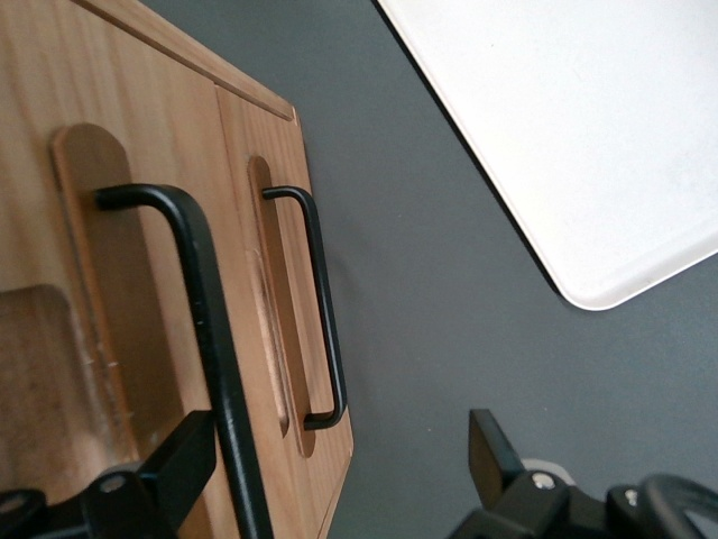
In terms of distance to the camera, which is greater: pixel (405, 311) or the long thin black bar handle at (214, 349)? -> pixel (405, 311)
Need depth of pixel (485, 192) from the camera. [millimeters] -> approximately 385 mm
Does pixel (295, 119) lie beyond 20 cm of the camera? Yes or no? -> yes
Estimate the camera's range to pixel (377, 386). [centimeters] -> approximately 44 cm
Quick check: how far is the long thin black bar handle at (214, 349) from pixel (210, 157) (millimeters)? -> approximately 117 mm
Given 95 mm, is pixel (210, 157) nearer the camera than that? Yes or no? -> no
